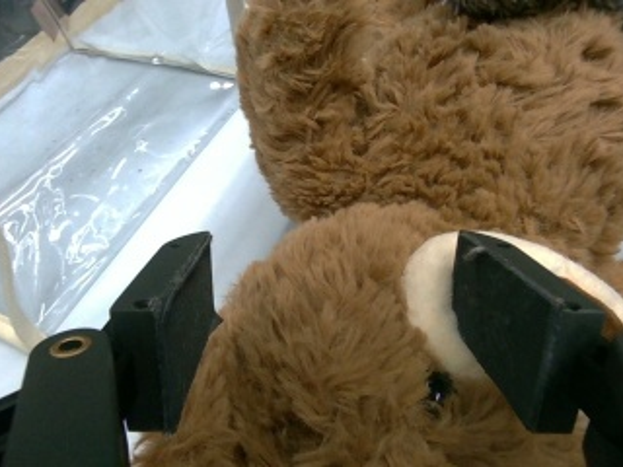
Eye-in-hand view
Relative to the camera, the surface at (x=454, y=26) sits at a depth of 16.6 centimeters.
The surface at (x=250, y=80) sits 16.9 centimeters from the camera.
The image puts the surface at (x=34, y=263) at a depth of 24.2 centimeters.
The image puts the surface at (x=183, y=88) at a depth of 33.3 centimeters.
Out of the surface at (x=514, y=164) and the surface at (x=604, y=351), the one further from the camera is the surface at (x=514, y=164).
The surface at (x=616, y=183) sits 15.7 centimeters from the camera.
